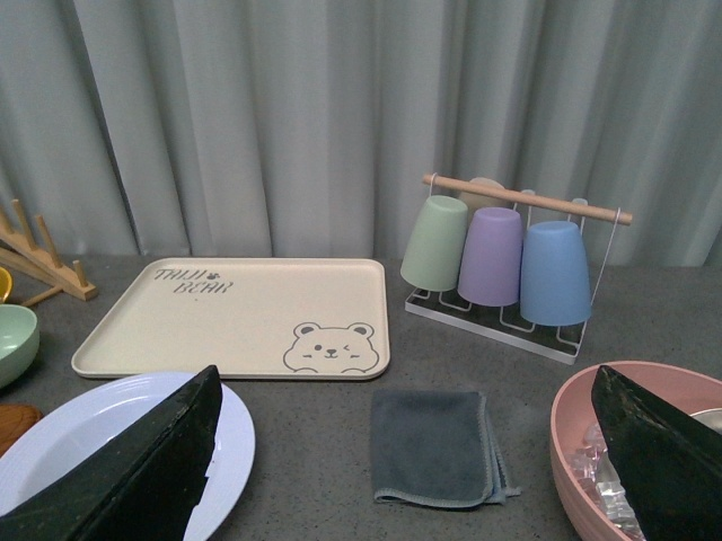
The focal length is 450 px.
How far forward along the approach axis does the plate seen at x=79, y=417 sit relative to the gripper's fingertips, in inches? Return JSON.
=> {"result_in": 8.9}
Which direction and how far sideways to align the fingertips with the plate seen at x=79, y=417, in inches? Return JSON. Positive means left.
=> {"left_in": 11.1}
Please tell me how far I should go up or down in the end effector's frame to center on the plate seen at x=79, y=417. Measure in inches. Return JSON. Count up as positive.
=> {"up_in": -10.4}
